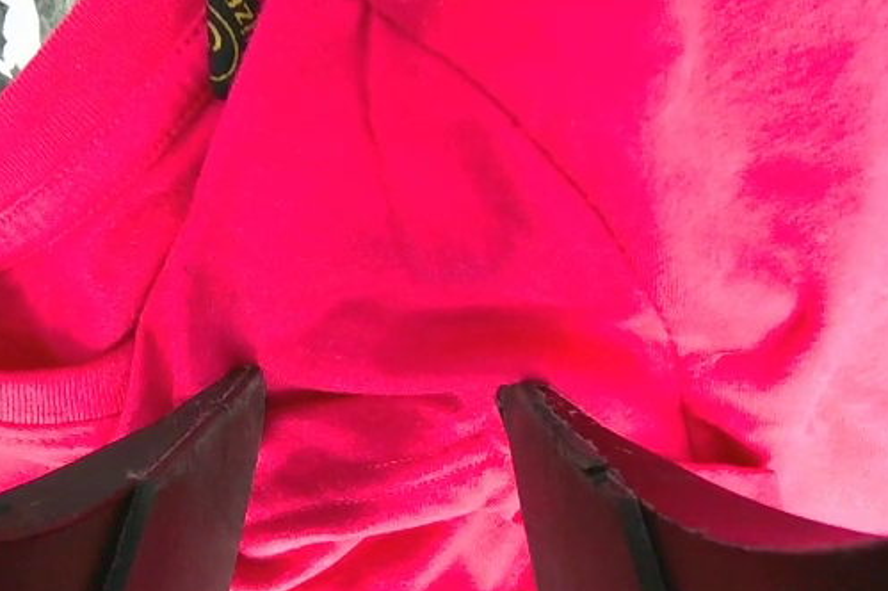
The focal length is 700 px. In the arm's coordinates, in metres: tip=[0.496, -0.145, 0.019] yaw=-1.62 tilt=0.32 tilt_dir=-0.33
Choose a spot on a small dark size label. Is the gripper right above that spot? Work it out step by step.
Small dark size label: at (234, 8)
Going straight down, the gripper lands at: (380, 381)
Error right in the picture ≈ -0.023 m
Error up in the picture ≈ 0.076 m
Picture right, in the arm's axes = (cos(yaw), sin(yaw)) = (cos(-1.62), sin(-1.62)) = (-0.049, -0.999)
Picture up, in the arm's axes = (-sin(yaw), cos(yaw)) = (0.999, -0.049)
Move = error right × picture right + error up × picture up = -0.023 × (-0.049, -0.999) + 0.076 × (0.999, -0.049) = (0.077, 0.019) m
Goal = tip + move = (0.496, -0.145) + (0.077, 0.019) = (0.573, -0.126) m
Distance to move = √(0.077² + 0.019²) = 0.079 m
Lined up (within 0.02 m)? 0.079 ≥ 0.02, so no
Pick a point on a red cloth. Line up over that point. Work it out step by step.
Red cloth: at (597, 129)
Going straight down, the gripper lands at: (380, 381)
Error right in the picture ≈ 0.036 m
Error up in the picture ≈ 0.057 m
Picture right, in the arm's axes = (cos(yaw), sin(yaw)) = (cos(-1.62), sin(-1.62)) = (-0.049, -0.999)
Picture up, in the arm's axes = (-sin(yaw), cos(yaw)) = (0.999, -0.049)
Move = error right × picture right + error up × picture up = 0.036 × (-0.049, -0.999) + 0.057 × (0.999, -0.049) = (0.055, -0.039) m
Goal = tip + move = (0.496, -0.145) + (0.055, -0.039) = (0.551, -0.184) m
Distance to move = √(0.055² + (-0.039)²) = 0.067 m
Lined up before moving (within 0.02 m)? 0.067 ≥ 0.02, so no
